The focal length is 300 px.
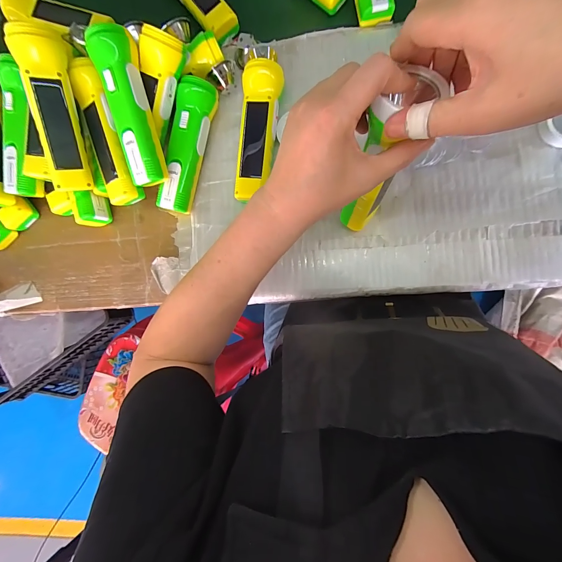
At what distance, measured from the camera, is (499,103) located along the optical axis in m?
0.162

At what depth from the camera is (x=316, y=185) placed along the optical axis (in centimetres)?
21.7

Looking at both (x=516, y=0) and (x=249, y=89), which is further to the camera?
(x=249, y=89)

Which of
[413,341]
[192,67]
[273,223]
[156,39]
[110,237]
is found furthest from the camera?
[110,237]

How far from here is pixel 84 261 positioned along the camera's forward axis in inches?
16.26

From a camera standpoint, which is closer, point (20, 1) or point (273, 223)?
point (273, 223)

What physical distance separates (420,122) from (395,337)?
148 mm

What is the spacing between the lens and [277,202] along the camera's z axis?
235mm

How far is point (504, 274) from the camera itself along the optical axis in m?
0.343

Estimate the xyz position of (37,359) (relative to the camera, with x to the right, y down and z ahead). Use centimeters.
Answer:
(-83.5, 27.1, 102.1)

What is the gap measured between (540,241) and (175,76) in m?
0.456

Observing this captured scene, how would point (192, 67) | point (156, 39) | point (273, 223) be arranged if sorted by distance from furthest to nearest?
point (192, 67), point (156, 39), point (273, 223)

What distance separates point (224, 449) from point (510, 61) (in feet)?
0.895

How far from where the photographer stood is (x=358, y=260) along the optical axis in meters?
0.365

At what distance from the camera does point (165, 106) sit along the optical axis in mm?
349

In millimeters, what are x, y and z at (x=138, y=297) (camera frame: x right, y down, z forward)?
(-194, 22, 406)

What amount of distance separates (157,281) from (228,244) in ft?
0.618

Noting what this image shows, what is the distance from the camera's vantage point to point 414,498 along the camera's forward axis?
0.153 meters

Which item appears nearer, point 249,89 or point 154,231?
point 249,89

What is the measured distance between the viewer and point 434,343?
209 mm

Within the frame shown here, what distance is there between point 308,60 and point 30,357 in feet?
4.028

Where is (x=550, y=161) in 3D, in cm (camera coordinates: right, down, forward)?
(30.7, -13.6, 33.8)
